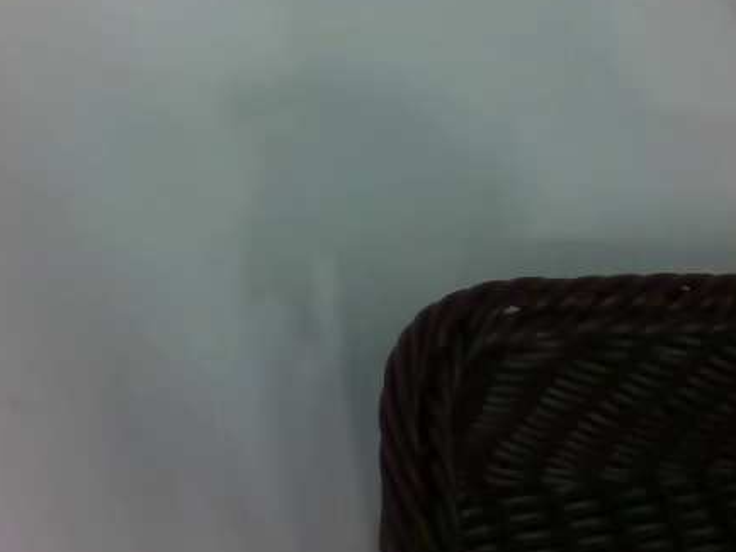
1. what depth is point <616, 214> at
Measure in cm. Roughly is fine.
About 41 centimeters.
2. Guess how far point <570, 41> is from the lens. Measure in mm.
About 437 millimeters.
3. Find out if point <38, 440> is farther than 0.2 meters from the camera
Yes.
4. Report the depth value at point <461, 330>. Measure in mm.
About 314 millimeters.
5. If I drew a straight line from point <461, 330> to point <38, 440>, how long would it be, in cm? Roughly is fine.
About 15 centimeters.
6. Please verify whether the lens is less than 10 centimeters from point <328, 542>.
No.
